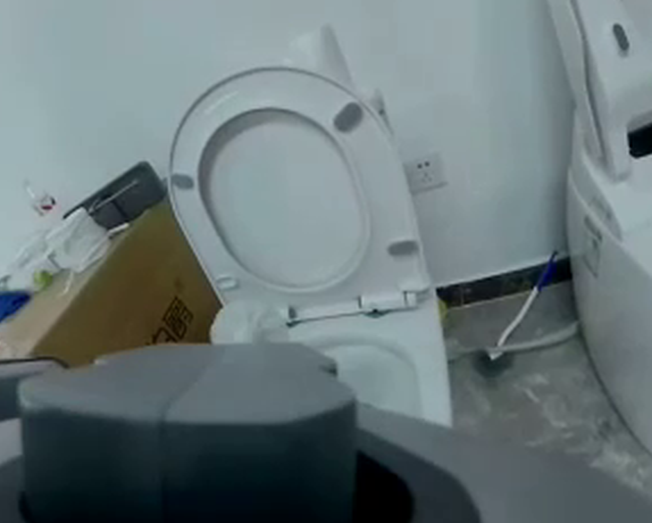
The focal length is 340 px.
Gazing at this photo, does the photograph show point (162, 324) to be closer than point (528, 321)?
Yes

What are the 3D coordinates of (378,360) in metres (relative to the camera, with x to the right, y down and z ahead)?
(0.094, 0.170, 0.606)

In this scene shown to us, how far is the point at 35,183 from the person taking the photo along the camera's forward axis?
2.730 feet

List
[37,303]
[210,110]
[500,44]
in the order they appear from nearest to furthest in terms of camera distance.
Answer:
[210,110] → [37,303] → [500,44]

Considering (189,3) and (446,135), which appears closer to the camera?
(189,3)

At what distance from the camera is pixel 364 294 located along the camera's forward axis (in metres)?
0.568

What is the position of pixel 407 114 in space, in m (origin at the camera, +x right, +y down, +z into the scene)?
(0.181, -0.299, 0.699)

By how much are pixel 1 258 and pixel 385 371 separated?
1626 millimetres

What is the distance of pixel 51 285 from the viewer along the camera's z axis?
563mm

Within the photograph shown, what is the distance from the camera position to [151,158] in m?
0.767

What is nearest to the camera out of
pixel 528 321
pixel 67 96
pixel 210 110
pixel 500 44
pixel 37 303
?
pixel 210 110

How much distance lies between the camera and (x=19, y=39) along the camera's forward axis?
55.0cm

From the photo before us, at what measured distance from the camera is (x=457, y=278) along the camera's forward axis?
3.152ft

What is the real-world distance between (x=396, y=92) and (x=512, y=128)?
0.264 m

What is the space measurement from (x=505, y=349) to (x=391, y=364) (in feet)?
1.274

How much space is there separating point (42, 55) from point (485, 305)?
4.558ft

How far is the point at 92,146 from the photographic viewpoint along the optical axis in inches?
29.55

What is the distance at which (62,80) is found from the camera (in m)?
0.630

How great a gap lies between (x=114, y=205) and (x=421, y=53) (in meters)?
0.745

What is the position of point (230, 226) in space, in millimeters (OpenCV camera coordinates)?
(-151, -56, 531)

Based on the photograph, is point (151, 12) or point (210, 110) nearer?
point (210, 110)

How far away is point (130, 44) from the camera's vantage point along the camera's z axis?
588 millimetres

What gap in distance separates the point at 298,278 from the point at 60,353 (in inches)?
16.22
